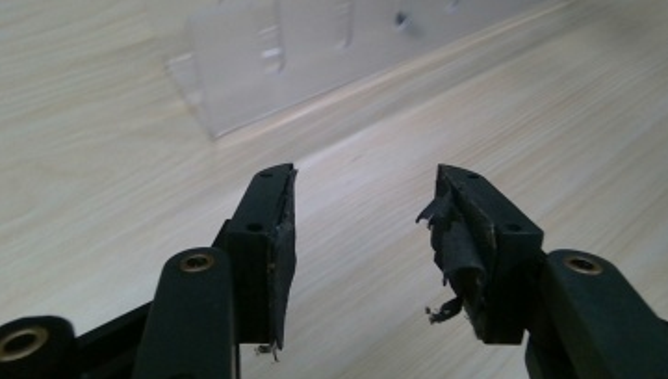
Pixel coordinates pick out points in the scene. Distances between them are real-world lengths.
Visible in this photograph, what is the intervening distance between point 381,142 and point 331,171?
33 mm

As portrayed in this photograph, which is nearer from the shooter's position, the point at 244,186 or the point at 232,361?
the point at 232,361

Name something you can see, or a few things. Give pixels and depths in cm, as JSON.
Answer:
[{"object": "rack", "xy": [310, 39], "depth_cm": 18.4}]

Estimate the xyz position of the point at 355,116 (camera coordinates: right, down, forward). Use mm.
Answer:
(12, -40, 219)

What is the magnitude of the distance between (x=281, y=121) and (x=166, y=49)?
0.077m

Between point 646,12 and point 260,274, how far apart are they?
1.233 ft

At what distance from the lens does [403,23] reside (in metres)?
0.216

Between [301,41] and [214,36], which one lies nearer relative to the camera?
[214,36]

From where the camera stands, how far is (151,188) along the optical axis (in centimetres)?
18.3

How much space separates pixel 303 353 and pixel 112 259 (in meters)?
0.086

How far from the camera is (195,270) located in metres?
0.069

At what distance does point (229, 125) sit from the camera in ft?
0.652

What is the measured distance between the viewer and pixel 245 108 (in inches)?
7.71

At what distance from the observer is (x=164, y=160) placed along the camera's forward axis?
7.56 inches

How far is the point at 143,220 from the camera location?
0.174 meters

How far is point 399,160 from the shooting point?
20.4 cm

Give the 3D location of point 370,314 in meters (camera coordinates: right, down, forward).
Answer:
(0.014, 0.049, 0.159)

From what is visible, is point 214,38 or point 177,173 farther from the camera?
point 177,173
